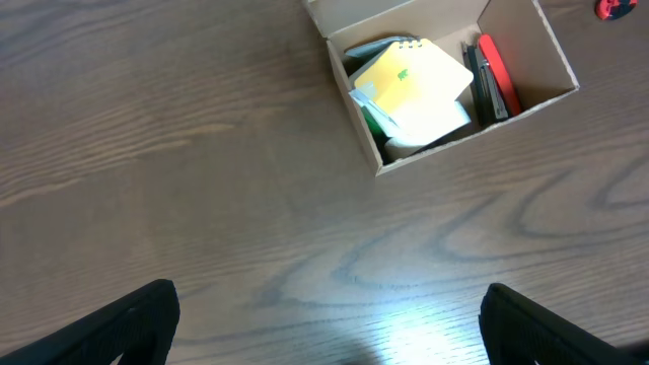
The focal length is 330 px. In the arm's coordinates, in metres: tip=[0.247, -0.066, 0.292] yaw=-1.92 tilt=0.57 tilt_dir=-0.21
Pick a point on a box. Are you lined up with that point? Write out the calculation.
Box: pixel (355, 21)
Spot straight below the gripper: (347, 238)
Offset right in the image ≈ 0.009 m
Offset up in the image ≈ 0.211 m
Image right, in the arm's axes = (cos(yaw), sin(yaw)) = (cos(-1.92), sin(-1.92)) = (-0.342, -0.940)
Image up, in the arm's axes = (-sin(yaw), cos(yaw)) = (0.940, -0.342)
Move = offset right × image right + offset up × image up = 0.009 × (-0.342, -0.940) + 0.211 × (0.940, -0.342) = (0.195, -0.081) m
Goal = tip + move = (0.247, -0.066) + (0.195, -0.081) = (0.442, -0.147) m
Length of the move = √(0.195² + (-0.081)²) = 0.211 m
Lined up (within 0.02 m)? 0.211 ≥ 0.02, so no
